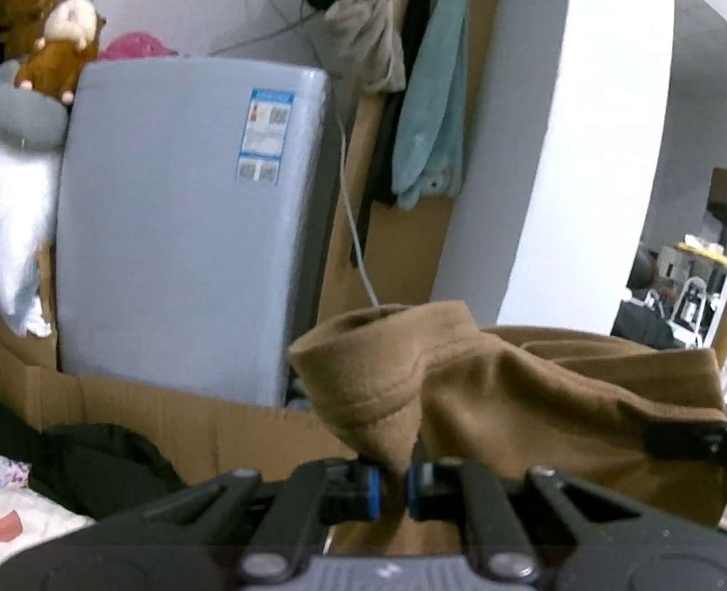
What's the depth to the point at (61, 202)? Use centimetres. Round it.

The camera is 59 centimetres from the point at (61, 202).

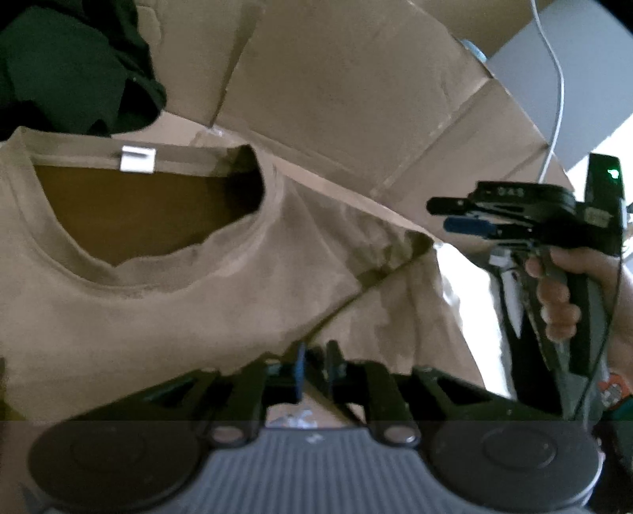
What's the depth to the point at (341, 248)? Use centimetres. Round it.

The camera is 24 centimetres from the point at (341, 248).

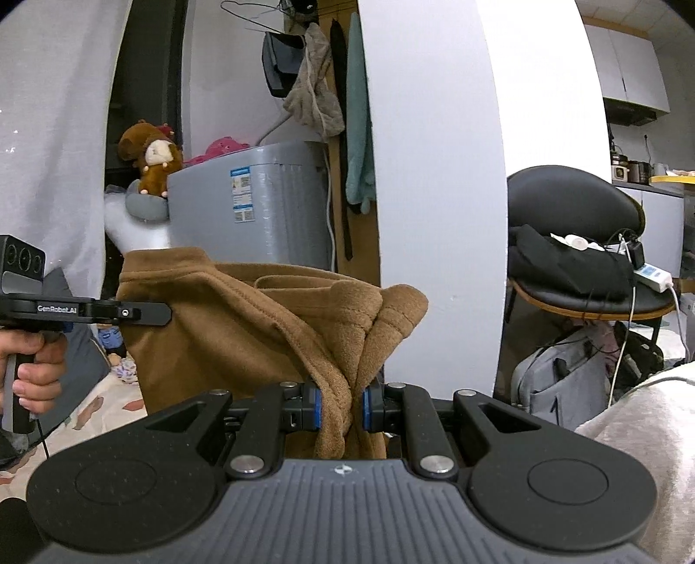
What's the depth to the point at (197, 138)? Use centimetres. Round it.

The camera is 130 centimetres from the point at (197, 138).

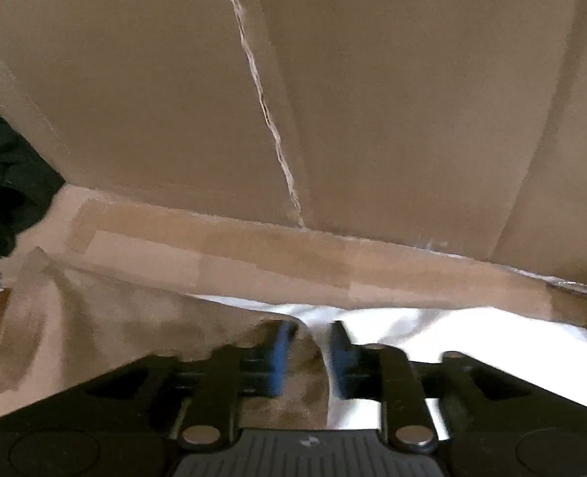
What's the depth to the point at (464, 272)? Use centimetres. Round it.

The camera is 20 centimetres from the point at (464, 272).

